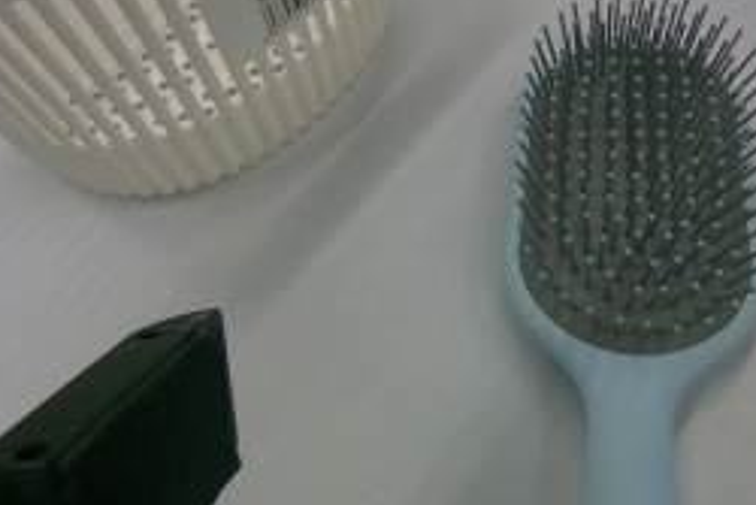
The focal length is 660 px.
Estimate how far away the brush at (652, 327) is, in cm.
16.7
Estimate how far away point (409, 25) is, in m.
0.26
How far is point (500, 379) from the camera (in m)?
0.19
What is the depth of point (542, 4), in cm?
26.2
